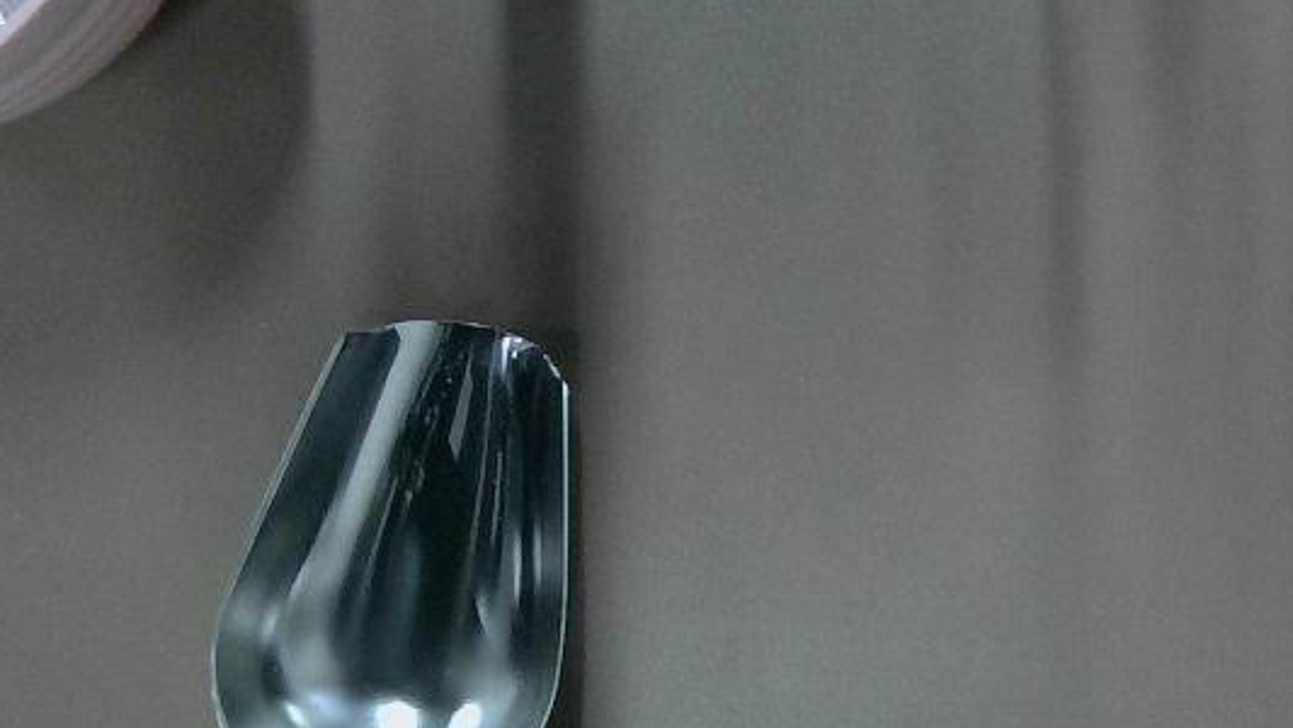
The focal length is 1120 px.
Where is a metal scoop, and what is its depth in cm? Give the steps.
Location: (389, 649)
Edge pixels: (214, 682), (551, 702)
Span in the image = √((551 - 214)² + (702 - 682)²) = 338 px
Real span ≈ 9.3 cm
Depth = focal length · real span / span in the image = 1120 · 9.3 / 338 = 30.8 cm
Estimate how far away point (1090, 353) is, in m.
0.341
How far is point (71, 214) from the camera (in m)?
0.347
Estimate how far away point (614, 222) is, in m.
0.343
